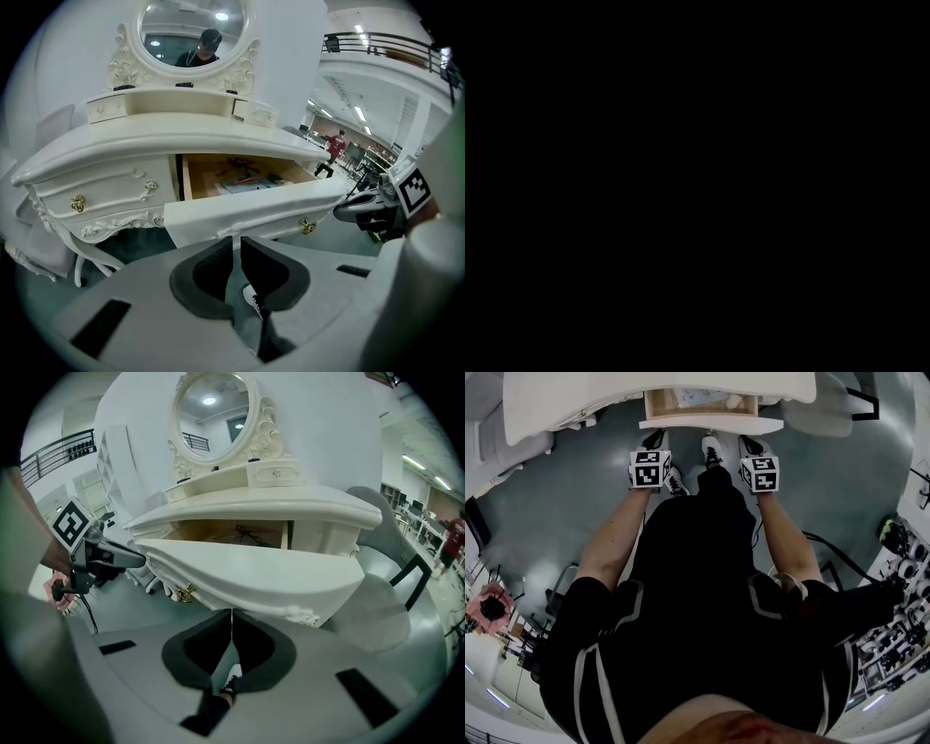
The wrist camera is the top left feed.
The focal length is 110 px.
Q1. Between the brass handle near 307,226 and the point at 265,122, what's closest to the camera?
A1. The brass handle near 307,226

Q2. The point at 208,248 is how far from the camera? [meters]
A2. 0.080 meters

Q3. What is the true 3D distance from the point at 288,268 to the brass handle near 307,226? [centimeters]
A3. 13.9 centimeters

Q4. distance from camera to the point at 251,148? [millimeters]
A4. 181 millimeters

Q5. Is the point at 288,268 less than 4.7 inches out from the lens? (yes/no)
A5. Yes

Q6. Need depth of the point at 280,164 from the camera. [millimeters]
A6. 353 millimeters

